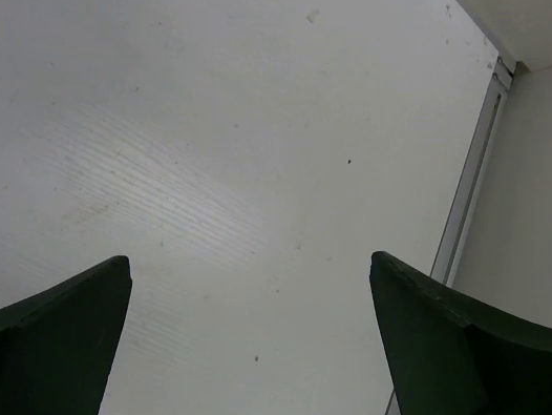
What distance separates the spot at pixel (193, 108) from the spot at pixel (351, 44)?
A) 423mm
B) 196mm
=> B)
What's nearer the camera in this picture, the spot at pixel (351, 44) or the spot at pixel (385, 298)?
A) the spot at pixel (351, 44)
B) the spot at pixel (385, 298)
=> B)
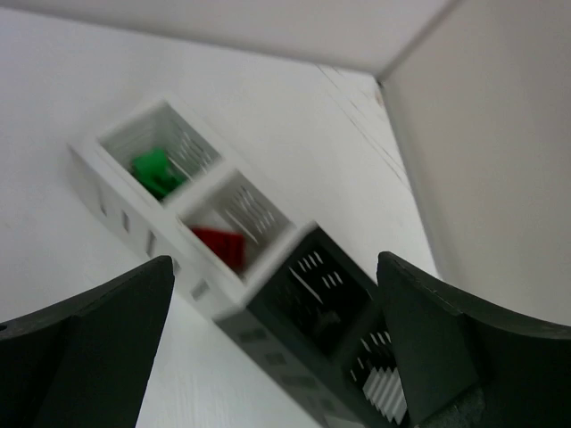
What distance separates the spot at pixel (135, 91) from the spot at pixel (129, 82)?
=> 15mm
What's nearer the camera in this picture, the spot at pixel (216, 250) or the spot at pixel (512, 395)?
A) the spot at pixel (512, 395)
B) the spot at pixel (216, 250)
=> A)
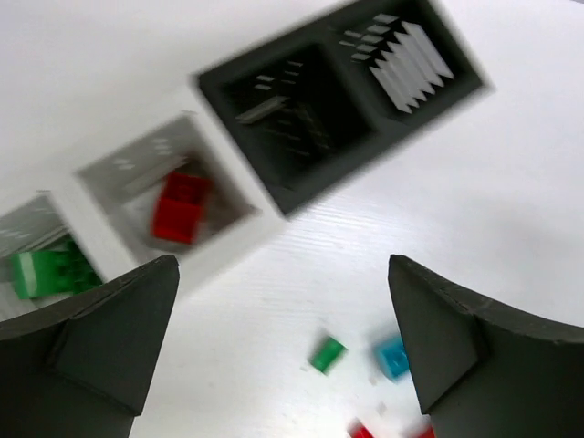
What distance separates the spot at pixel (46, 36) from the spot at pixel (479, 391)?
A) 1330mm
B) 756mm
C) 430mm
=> C)
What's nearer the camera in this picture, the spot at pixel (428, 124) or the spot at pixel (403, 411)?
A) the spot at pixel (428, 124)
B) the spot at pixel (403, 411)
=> A)
